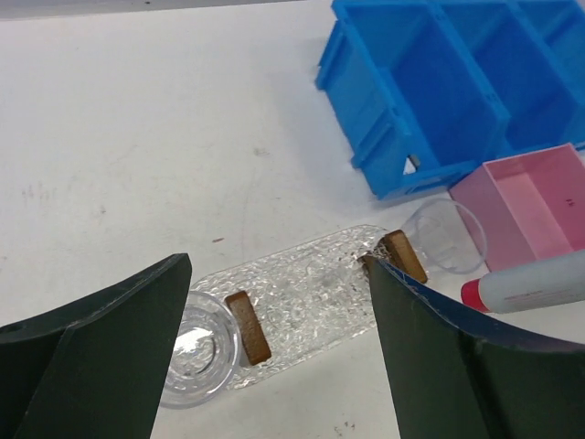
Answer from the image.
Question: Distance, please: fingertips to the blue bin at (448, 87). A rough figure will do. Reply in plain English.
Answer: The gap from the gripper tips to the blue bin at (448, 87) is around 44 centimetres.

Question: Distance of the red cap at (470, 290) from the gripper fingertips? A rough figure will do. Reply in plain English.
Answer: Straight-line range from the fingertips to the red cap at (470, 290): 20 centimetres.

